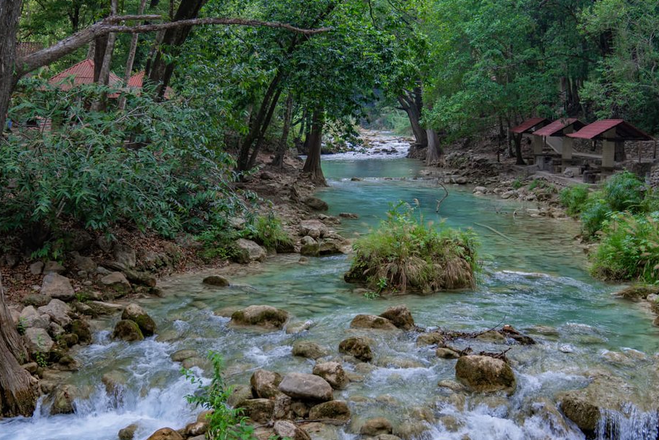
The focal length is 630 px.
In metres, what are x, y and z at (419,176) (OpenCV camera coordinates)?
(4.37, -2.10, 30.37)

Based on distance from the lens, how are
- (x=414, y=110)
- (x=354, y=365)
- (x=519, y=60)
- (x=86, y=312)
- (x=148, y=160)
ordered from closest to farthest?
(x=354, y=365), (x=86, y=312), (x=148, y=160), (x=519, y=60), (x=414, y=110)

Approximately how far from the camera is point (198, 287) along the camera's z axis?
10561 millimetres

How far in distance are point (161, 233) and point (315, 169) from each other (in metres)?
12.6

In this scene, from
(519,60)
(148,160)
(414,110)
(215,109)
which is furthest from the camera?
(414,110)

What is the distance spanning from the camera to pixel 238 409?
18.4ft

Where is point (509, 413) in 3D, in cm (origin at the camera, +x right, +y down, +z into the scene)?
(177, 189, 617)

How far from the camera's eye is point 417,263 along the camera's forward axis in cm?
1047

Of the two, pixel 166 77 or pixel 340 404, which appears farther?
pixel 166 77

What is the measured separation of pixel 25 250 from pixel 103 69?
4.58 m

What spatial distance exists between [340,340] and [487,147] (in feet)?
91.2

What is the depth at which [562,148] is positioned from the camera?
23492mm

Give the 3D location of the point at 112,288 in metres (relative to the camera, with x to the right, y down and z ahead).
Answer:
(-3.29, 1.04, 9.92)

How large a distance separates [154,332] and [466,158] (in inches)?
984

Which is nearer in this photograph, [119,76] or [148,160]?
[148,160]

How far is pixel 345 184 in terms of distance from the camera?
2621 centimetres

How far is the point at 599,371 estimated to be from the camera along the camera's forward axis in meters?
6.88

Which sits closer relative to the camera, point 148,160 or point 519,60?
point 148,160

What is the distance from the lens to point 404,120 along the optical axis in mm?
59775

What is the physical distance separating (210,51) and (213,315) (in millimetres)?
7990

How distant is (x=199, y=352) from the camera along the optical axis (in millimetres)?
7759

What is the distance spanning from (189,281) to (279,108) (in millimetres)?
15468

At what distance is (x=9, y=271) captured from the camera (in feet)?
31.0
